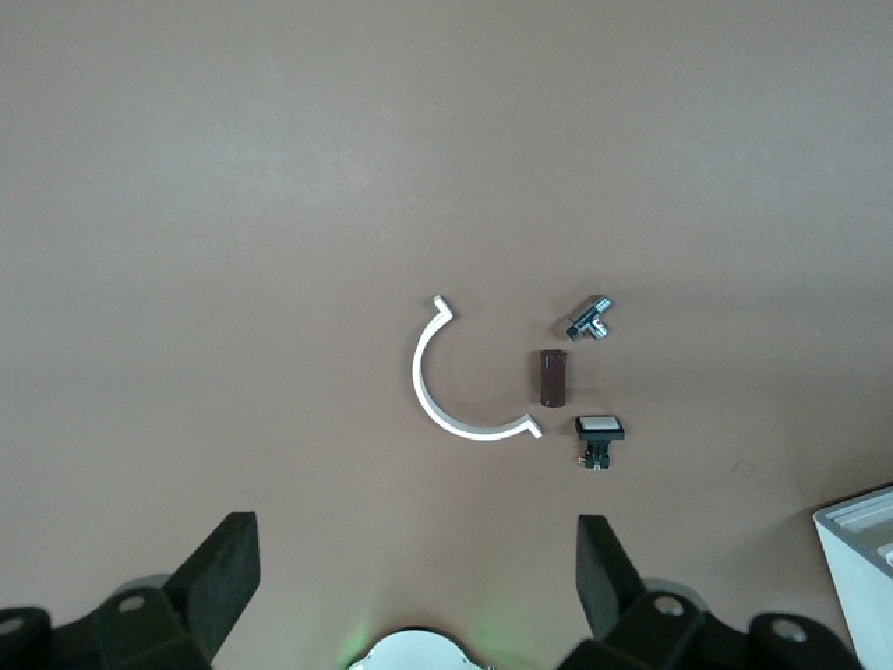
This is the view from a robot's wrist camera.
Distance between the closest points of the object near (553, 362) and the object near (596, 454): 3.1 cm
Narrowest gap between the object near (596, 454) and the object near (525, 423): 3.9 cm
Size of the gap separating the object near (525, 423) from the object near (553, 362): 2.0 cm
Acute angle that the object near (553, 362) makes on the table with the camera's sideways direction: 88 degrees
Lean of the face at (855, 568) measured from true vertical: 3 degrees
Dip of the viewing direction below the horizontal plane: 77 degrees
